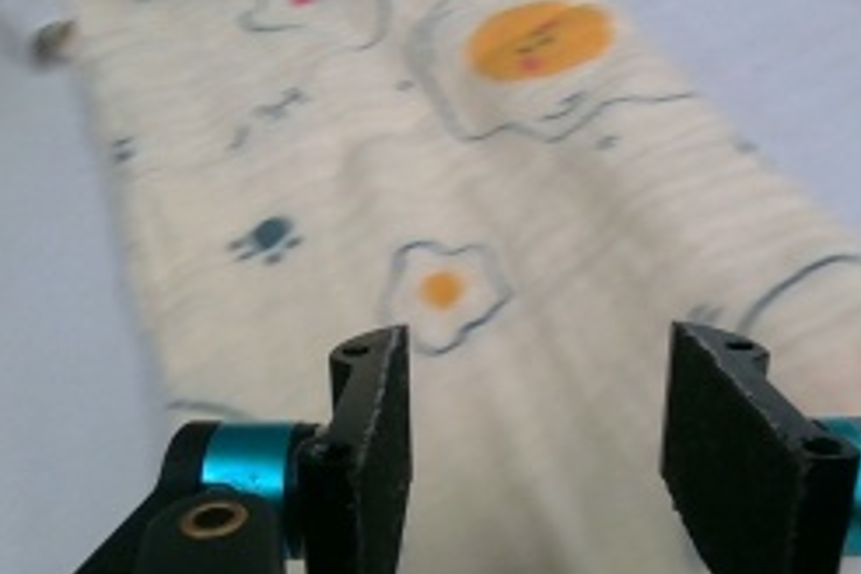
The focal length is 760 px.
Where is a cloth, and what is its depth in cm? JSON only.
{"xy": [418, 152], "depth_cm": 19.9}
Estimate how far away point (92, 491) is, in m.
0.154
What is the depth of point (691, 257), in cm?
16.5
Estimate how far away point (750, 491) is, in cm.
7.9
